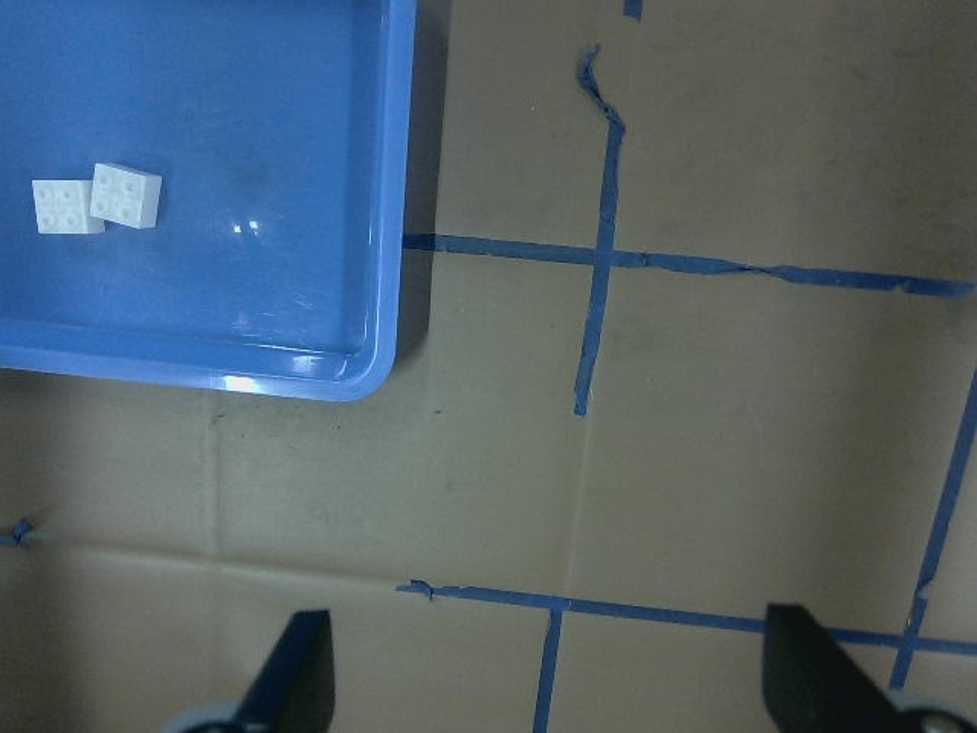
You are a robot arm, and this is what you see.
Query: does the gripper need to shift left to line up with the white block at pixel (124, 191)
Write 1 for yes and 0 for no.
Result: 1
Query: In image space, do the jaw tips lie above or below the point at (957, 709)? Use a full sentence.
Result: The jaw tips appear above the point at (957, 709) in the image.
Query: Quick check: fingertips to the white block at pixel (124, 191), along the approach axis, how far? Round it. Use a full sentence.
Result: Projected onto the approach axis, the distance from the fingertips to the white block at pixel (124, 191) comes to 11 in.
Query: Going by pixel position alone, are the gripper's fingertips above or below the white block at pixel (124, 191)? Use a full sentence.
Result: The gripper's fingertips appear below the white block at pixel (124, 191) in the image.
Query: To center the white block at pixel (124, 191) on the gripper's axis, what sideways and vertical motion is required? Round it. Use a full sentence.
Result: Aligning the claw with the white block at pixel (124, 191) in the gripper's frame takes 9 in left and 5 in up.
